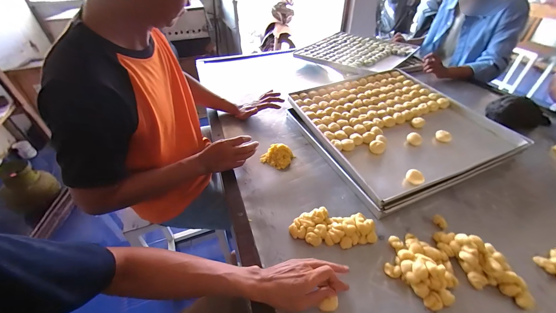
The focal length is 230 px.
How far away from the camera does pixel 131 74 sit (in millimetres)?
462

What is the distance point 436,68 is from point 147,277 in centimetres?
133.6

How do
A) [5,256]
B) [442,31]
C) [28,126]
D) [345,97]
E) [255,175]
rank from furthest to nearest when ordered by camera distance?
1. [28,126]
2. [442,31]
3. [345,97]
4. [255,175]
5. [5,256]

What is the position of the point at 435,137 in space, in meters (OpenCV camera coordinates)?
(0.470, -0.058, 0.696)

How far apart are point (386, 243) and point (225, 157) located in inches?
17.05

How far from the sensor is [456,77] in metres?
1.096

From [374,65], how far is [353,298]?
110.6 centimetres

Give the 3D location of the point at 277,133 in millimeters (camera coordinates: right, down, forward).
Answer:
(-3, -81, 812)

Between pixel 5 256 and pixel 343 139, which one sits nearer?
pixel 5 256

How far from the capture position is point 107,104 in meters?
0.468

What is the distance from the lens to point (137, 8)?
1.517 ft

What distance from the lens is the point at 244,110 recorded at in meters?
0.830

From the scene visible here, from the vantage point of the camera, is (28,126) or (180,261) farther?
(28,126)

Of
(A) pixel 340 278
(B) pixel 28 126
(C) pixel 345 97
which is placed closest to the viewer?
(A) pixel 340 278

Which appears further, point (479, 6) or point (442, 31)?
point (442, 31)

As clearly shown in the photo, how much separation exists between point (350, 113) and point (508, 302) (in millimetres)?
565

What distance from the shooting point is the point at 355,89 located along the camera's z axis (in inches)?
34.22

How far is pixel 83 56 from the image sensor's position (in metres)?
0.456

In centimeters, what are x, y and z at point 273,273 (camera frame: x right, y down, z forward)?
(-0.7, 19.7, 39.3)

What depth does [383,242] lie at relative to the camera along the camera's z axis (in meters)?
0.491

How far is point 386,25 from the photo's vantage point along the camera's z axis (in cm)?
231.4

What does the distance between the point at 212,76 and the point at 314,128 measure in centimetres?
101.7

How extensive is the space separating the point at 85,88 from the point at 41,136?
2.079 metres
